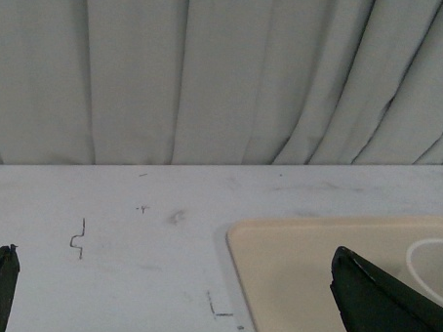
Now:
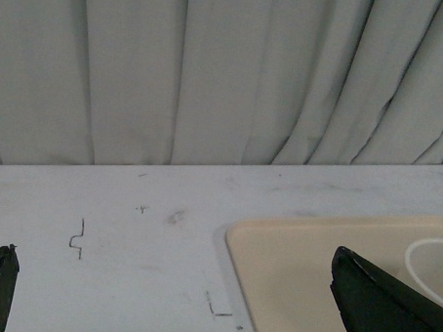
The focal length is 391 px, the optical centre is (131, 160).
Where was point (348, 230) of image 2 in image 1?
[349, 230]
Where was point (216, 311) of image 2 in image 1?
[216, 311]
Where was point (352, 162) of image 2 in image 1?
[353, 162]
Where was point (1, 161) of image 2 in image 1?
[2, 161]
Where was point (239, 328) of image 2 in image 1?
[240, 328]
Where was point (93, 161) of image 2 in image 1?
[94, 161]
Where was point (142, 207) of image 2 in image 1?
[143, 207]
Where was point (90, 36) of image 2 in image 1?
[91, 36]
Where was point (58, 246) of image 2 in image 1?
[59, 246]
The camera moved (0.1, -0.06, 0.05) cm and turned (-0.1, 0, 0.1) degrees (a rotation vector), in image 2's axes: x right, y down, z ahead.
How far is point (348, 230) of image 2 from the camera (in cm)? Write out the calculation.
Same point in image 1: (349, 230)
Lens distortion: small
Without the rotation = (349, 230) rotated by (0.1, 0, -0.1) degrees = (349, 229)
Disparity in x = 349 - 348 = 1 px, too small to triangulate
Depth ≈ 48.4 cm
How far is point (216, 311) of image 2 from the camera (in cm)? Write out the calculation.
Same point in image 1: (216, 311)
Lens distortion: small
Without the rotation = (216, 311) rotated by (0.1, 0, -0.1) degrees = (216, 310)
Disparity in y = 310 - 311 = -1 px, too small to triangulate
Depth ≈ 37.9 cm
